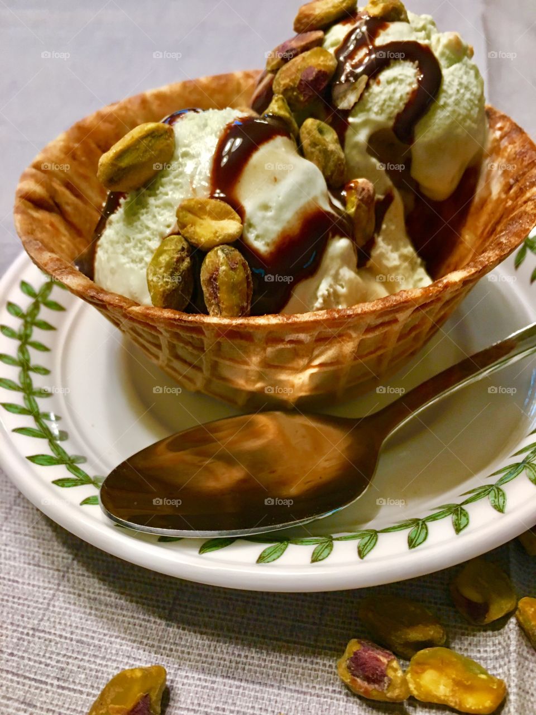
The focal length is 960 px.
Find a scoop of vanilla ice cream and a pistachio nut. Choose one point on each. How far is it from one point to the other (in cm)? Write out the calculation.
Scoop of vanilla ice cream: at (263, 221), depth ≈ 18.7 cm
Pistachio nut: at (137, 156), depth ≈ 18.9 cm
Gap across the image ≈ 2.8 cm
Depth gap = 18.9 - 18.7 = 0.2 cm
Distance = √(gap across the image² + depth gap²) = √(2.8² + 0.2²) = 2.8 cm
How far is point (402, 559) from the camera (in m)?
0.163
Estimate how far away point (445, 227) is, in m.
0.223
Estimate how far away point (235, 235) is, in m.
0.182
